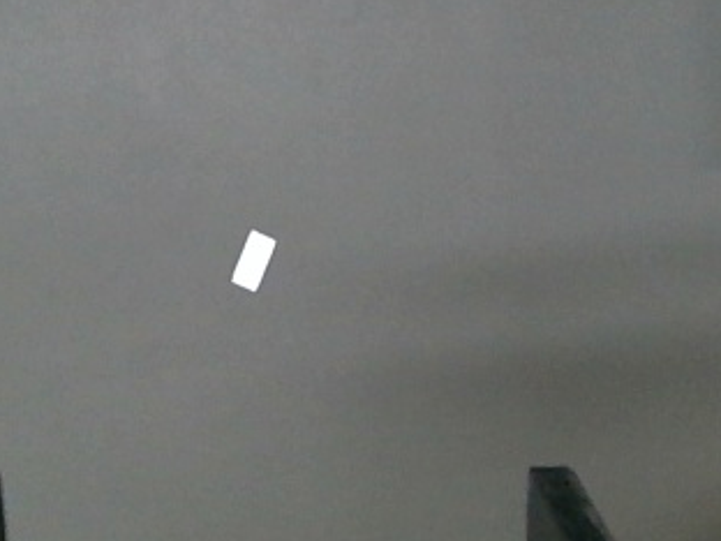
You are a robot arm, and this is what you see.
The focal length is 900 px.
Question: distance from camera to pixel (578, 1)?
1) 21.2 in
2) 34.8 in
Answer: 1

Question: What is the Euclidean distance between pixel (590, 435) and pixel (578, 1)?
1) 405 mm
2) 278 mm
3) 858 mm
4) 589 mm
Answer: 2

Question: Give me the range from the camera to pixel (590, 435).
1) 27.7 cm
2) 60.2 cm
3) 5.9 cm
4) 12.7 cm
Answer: 2

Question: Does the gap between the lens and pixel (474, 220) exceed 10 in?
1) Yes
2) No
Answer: 1

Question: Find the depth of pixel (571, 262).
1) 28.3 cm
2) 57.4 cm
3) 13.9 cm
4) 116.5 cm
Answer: 2

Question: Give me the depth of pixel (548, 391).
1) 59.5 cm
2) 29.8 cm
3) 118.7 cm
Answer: 1

